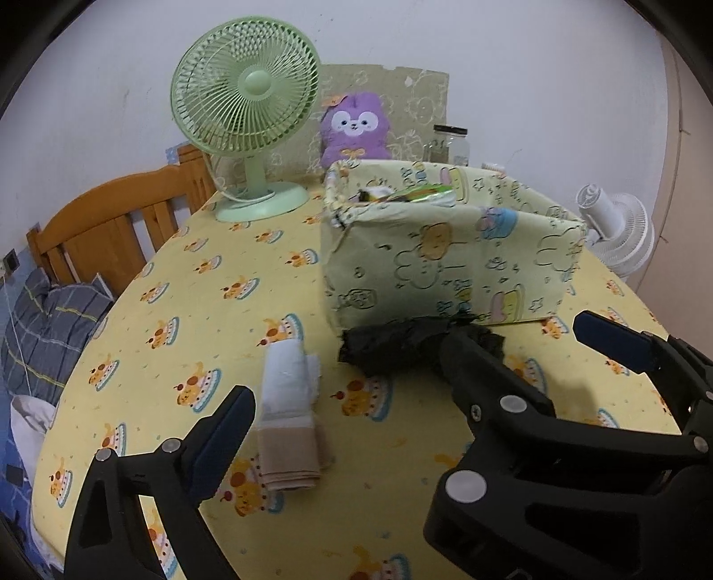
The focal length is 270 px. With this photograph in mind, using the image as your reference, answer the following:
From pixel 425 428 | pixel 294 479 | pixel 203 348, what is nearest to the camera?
pixel 294 479

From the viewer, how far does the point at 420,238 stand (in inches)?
5.82

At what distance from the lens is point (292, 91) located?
282 mm

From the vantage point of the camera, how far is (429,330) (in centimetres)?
15.2

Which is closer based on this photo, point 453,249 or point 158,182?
point 453,249

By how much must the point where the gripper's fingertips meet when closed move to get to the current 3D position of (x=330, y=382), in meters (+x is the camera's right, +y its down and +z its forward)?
(-0.018, 0.011, 0.042)

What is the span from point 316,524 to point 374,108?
62.7 centimetres

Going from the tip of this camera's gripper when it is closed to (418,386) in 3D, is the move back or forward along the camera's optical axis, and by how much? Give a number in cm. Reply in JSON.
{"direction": "forward", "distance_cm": 3.9}

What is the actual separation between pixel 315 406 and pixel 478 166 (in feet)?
2.28

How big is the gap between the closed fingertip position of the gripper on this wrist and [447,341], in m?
0.05

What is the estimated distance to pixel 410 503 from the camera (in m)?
0.11

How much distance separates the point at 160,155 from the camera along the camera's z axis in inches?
18.37

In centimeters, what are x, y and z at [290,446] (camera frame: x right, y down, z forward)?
(-3.5, 6.9, 12.5)

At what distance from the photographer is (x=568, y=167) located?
571 millimetres

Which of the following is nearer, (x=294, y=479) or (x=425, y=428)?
(x=294, y=479)

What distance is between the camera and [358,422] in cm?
15.0

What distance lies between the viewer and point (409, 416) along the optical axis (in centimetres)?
15.3

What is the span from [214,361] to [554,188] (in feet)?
3.03

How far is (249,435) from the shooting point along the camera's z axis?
0.461 ft

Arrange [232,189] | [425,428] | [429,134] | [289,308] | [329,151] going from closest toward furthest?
[425,428]
[289,308]
[232,189]
[329,151]
[429,134]

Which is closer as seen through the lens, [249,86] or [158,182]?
[249,86]

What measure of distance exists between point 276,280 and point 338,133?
1.217 feet

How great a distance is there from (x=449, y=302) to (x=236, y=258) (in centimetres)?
24.5

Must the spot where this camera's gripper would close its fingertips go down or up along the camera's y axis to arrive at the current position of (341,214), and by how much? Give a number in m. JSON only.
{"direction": "up", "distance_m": 0.084}

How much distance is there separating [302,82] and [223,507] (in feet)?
1.53

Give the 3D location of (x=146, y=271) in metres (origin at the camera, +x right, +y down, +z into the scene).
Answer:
(-0.292, -0.055, 0.290)

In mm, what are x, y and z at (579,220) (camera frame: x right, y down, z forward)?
(171, -71, 155)
